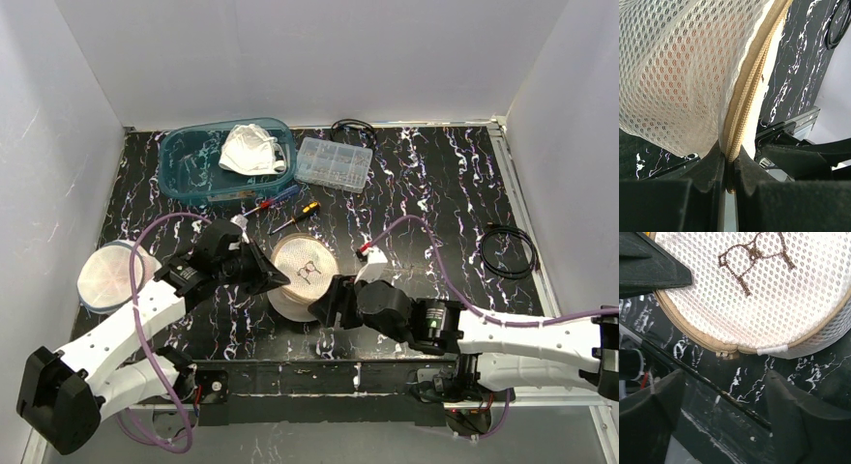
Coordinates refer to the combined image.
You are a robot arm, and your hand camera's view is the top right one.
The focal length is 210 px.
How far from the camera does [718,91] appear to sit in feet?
0.36

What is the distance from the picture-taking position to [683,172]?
33.5cm

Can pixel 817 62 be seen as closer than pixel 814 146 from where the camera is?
No

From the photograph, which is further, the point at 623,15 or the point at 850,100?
the point at 850,100

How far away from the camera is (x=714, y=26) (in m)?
0.10

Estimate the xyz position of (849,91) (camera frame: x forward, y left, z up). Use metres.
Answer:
(0.676, -0.369, 0.077)

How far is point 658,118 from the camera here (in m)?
0.14

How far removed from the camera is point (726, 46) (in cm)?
10.2

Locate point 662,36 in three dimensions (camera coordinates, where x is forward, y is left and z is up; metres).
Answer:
(0.114, 0.040, 0.043)

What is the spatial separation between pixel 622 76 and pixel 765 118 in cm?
36.8

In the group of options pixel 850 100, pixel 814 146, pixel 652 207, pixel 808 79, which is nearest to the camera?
pixel 652 207

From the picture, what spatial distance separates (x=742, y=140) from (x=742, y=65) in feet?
0.12

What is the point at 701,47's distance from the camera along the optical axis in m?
0.11

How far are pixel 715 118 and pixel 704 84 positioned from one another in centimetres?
2.0

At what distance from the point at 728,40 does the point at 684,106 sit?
4.9 cm

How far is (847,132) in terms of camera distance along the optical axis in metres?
0.71

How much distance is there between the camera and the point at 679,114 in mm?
132

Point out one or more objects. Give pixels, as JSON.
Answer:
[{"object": "zipper band", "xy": [750, 92]}, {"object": "mesh", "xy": [672, 63]}]
